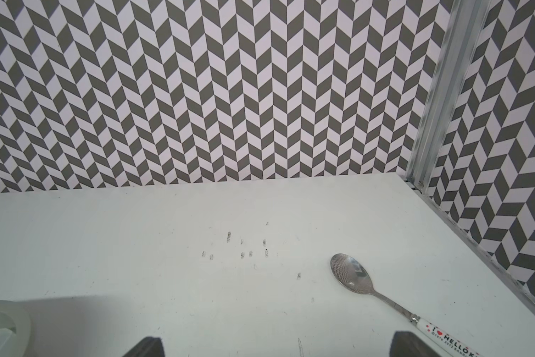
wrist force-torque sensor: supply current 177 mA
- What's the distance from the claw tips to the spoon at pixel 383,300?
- Around 19.9 centimeters.
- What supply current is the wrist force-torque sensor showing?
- The wrist force-torque sensor shows a supply current of 177 mA.
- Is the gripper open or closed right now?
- It looks open
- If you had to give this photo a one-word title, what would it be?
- Spoon
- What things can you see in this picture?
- A metal spoon with a decorated white handle, a scuffed white surface, part of a pale round object at the left edge, two dark gripper tips and walls with a zigzag pattern.
